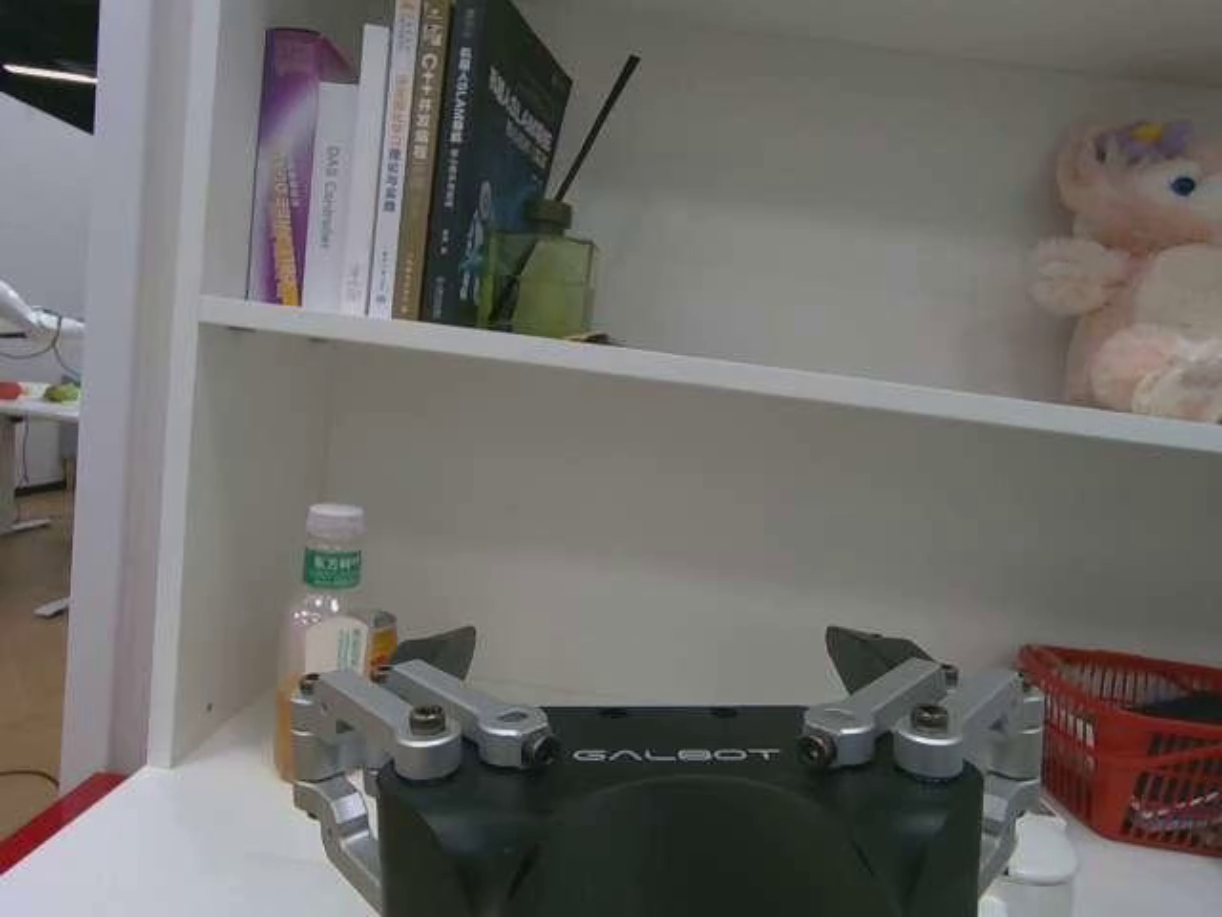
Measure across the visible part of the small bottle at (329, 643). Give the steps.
Actual size ≈ 6.2 cm
Edge pixels: (280, 639), (366, 646)
Size in the image = sqrt((366 - 280)^2 + (646 - 639)^2) = 86 px
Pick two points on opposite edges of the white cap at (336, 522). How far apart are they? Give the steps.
Actual size ≈ 3.9 cm
Edge pixels: (308, 522), (363, 522)
Size in the image = 363 - 308 = 55 px
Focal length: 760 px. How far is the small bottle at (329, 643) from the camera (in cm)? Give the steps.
Distance from the camera = focal length * actual size / size in the image = 760 * 6.2 / 86 = 54.8 cm
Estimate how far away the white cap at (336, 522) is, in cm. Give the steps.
Distance from the camera = focal length * actual size / size in the image = 760 * 3.9 / 55 = 53.9 cm
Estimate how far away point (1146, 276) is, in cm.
63.0
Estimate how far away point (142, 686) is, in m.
0.800
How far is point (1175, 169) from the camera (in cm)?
63.3
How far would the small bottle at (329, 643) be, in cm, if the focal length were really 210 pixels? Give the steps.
Distance from the camera = focal length * actual size / size in the image = 210 * 6.2 / 86 = 15.1 cm
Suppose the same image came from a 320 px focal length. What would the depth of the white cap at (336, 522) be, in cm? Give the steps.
Distance from the camera = focal length * actual size / size in the image = 320 * 3.9 / 55 = 22.7 cm
